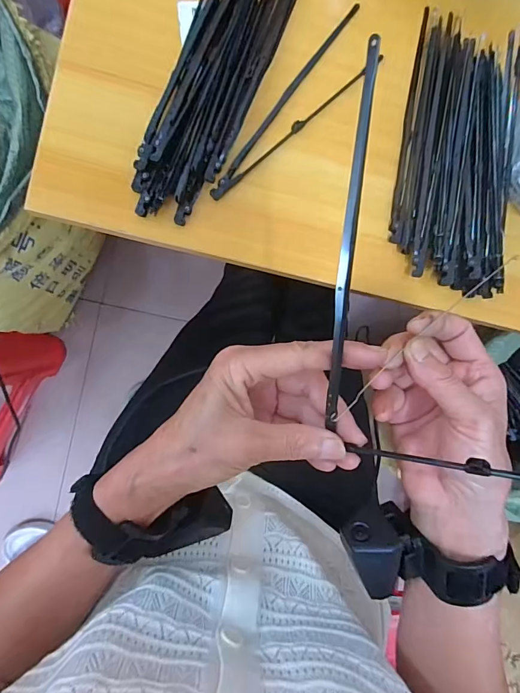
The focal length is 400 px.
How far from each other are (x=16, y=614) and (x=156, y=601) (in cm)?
8.0

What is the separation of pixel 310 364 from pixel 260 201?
15.5cm

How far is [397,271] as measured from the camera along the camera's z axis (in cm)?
32.2

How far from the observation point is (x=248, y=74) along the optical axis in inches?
11.52

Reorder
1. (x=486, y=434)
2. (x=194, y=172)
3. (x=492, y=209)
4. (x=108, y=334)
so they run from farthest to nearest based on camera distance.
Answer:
1. (x=108, y=334)
2. (x=492, y=209)
3. (x=194, y=172)
4. (x=486, y=434)

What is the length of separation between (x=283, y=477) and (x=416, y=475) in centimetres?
18.2

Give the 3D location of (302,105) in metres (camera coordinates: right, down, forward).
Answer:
(0.033, -0.184, 0.302)

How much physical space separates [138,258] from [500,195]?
67.9 cm

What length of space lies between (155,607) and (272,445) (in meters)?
0.138

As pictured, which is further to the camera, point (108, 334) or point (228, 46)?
point (108, 334)

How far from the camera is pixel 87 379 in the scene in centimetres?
77.5

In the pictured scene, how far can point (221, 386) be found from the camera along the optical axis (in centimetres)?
21.3

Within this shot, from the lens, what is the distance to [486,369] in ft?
0.780

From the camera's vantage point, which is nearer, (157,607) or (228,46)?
(157,607)

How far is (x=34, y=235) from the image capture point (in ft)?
1.625

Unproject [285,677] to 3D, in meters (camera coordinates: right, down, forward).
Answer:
(0.014, 0.187, 0.223)

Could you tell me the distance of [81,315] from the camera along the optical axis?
0.763m

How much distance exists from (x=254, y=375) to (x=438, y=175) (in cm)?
22.6

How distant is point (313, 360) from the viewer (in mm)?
203

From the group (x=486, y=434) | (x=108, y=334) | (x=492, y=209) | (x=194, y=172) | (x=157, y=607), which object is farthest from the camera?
(x=108, y=334)

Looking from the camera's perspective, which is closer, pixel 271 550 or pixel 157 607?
pixel 157 607

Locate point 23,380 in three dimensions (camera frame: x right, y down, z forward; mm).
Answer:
(-392, 57, 657)

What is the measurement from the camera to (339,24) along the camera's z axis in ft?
1.007
